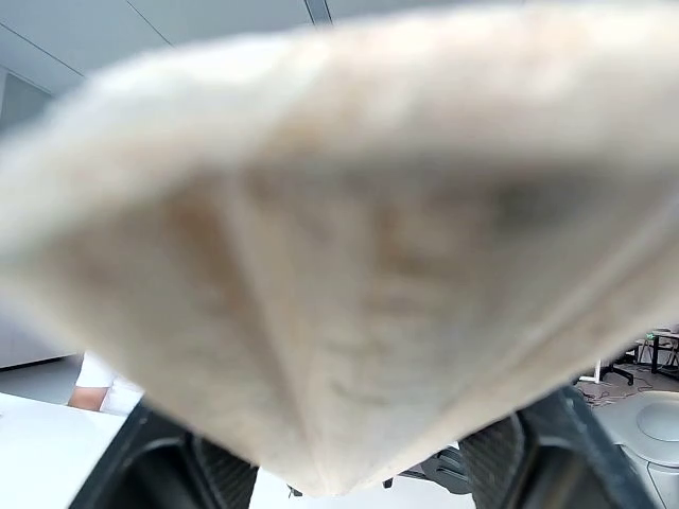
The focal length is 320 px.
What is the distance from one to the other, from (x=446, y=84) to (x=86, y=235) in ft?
0.279

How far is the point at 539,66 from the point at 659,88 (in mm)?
25

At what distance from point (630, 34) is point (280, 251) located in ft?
0.306

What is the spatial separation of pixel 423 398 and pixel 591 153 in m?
0.058

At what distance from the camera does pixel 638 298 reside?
0.060 meters

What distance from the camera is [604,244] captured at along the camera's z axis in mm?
57

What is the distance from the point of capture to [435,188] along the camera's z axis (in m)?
0.060

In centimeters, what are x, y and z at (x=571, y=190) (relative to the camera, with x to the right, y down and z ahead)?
(4.2, -1.6, 6.1)

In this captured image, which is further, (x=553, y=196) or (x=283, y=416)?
(x=283, y=416)

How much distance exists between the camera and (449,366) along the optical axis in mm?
54

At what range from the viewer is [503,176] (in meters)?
0.061

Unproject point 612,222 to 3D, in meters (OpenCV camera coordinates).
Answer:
(0.046, -0.010, 0.057)

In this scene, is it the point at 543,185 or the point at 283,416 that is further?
the point at 283,416

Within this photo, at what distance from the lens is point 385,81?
73 mm

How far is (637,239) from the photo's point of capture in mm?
57

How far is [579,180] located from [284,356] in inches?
2.50

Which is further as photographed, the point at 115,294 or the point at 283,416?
the point at 283,416

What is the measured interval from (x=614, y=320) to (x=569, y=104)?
0.147ft

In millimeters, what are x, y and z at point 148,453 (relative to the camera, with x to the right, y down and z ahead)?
(-38, 33, 60)

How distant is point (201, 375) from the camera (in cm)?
5.2

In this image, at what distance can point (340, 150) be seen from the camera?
6.4cm
